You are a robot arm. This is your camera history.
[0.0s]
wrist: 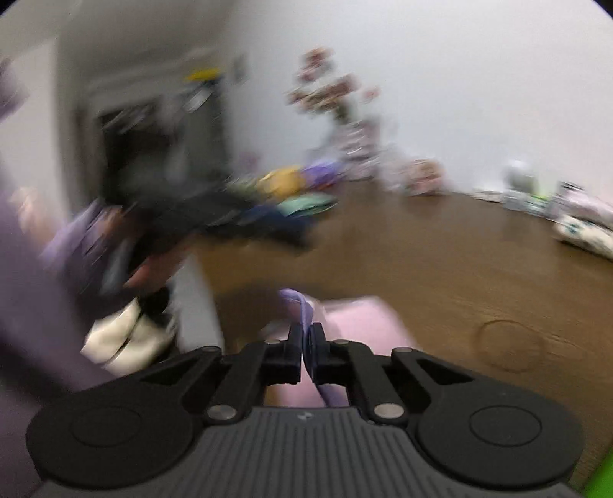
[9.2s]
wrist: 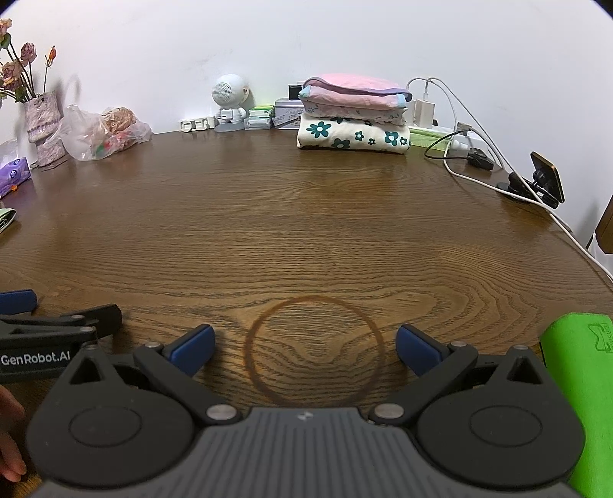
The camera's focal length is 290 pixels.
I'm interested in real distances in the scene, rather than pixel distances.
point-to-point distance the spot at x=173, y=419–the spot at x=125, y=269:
8.0 inches
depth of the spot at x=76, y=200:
13.1 inches
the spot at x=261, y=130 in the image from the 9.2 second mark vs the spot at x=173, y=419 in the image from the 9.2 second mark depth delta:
19.9 inches
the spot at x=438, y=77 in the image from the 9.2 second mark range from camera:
19.9 inches
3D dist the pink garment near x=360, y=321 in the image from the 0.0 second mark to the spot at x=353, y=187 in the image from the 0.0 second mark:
27.3 inches
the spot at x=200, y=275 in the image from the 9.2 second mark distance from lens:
8.0 inches
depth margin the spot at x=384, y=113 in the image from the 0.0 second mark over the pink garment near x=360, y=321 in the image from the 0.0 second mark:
28.9 inches
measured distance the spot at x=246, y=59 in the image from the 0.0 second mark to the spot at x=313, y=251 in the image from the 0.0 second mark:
94.1 inches
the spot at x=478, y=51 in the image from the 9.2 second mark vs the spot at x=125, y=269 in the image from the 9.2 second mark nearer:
The spot at x=125, y=269 in the image from the 9.2 second mark
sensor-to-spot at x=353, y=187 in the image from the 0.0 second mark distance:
34.9 inches
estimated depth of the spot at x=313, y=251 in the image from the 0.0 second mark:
17.8 inches
